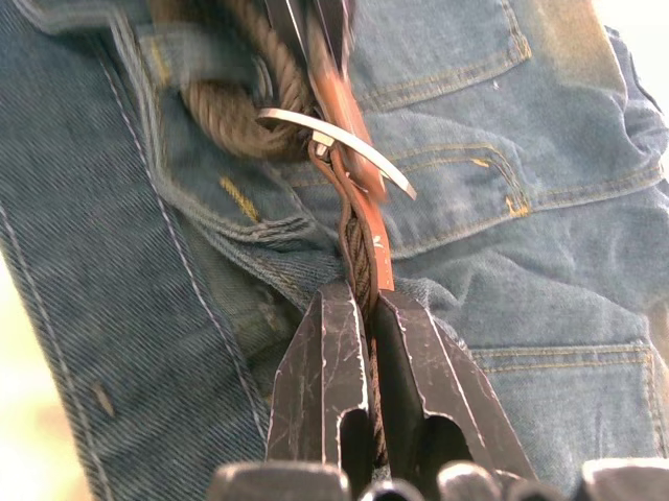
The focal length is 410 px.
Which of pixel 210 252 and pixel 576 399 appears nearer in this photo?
pixel 210 252

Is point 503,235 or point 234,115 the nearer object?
point 234,115

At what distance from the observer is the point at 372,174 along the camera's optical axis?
0.349 ft

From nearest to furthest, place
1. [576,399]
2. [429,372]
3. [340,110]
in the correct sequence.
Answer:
[429,372] → [340,110] → [576,399]

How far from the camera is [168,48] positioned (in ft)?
0.38

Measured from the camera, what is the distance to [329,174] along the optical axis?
10.7 centimetres

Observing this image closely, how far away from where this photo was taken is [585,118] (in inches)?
9.15

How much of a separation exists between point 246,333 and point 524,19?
24.1cm

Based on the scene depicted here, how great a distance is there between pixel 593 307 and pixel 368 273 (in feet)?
0.53

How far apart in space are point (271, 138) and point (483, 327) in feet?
0.39

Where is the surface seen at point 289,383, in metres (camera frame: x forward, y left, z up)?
(0.067, 0.007, -0.022)

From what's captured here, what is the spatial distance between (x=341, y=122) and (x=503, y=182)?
0.12m

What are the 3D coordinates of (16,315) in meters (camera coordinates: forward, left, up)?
(0.099, 0.078, -0.017)

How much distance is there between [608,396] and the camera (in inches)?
7.70

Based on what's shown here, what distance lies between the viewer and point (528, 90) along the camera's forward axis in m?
0.23

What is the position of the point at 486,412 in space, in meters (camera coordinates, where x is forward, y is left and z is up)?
(0.063, -0.024, -0.026)

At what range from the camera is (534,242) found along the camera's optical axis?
197mm

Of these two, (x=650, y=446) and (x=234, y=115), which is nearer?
(x=234, y=115)

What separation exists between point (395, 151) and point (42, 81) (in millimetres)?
126

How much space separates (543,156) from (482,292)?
0.10 m

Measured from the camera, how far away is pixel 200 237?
120 millimetres

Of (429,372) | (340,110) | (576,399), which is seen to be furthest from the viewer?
(576,399)

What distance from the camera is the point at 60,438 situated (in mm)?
94
